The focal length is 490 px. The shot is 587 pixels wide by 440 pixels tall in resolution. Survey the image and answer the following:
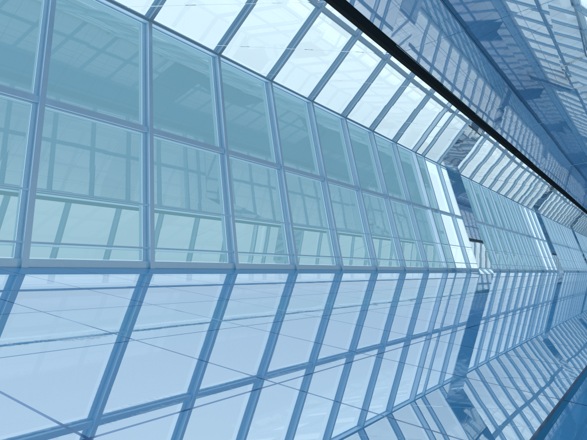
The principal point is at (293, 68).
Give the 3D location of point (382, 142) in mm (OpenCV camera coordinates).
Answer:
(7487, 6179, 40766)

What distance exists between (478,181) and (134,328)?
2577 cm

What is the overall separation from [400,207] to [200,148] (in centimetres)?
2955

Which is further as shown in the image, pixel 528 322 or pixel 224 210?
pixel 224 210

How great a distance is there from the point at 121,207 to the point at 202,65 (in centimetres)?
1747

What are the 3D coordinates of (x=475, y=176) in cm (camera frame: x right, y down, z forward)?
(892, 526, 2378)

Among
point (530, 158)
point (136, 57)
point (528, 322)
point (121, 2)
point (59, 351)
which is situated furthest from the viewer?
point (136, 57)

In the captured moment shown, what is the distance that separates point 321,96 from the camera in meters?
13.1

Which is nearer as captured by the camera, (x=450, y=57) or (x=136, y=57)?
(x=450, y=57)

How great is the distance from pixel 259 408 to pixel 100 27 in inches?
2453

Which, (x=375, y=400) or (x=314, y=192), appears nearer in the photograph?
(x=375, y=400)

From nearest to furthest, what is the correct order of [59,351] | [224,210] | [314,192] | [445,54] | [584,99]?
[59,351] < [445,54] < [224,210] < [584,99] < [314,192]

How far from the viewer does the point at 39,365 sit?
213 cm

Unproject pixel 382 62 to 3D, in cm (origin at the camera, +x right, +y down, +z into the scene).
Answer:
(154, -12, 841)

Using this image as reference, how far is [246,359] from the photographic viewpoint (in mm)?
2563

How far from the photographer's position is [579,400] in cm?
237

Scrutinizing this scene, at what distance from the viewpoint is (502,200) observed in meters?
52.2

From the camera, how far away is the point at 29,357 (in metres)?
2.23

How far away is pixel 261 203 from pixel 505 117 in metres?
34.7

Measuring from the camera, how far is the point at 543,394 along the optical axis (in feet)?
7.93

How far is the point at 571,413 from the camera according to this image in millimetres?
2144

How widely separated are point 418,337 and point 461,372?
3.33 ft

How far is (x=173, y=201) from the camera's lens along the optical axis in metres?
49.4
